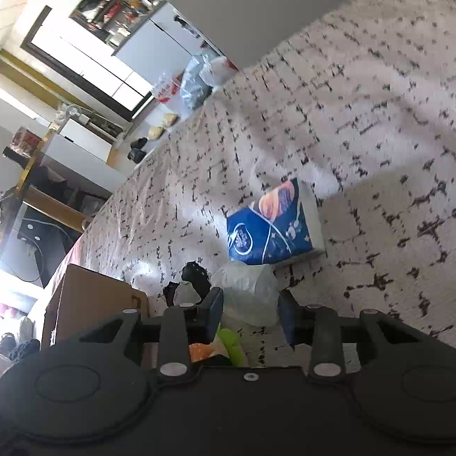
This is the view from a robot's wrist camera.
Input: Across the image, toward the white plastic bag at (250, 288), which way does the cardboard box at (86, 298) need to go? Left or right?
Output: right
Input: Where the cardboard box at (86, 298) is the reference, is the blue tissue pack right or left of it in the photo?
Output: right
Input: Does the blue tissue pack span more than 10 centimetres in width?
Output: no
Input: which direction in depth does the white plastic bag at (250, 288) travel to get to the cardboard box at (86, 298): farther from the camera or closer to it?
Output: farther
